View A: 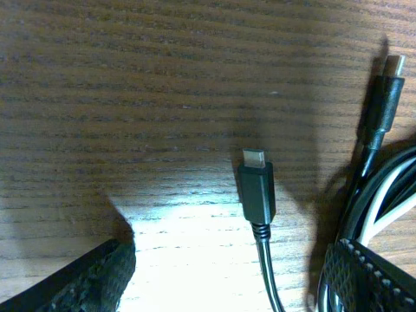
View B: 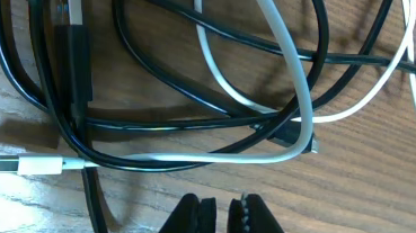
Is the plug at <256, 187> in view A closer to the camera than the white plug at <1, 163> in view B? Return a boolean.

True

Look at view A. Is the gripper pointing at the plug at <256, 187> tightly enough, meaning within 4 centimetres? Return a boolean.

True

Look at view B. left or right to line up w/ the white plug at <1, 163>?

Left.

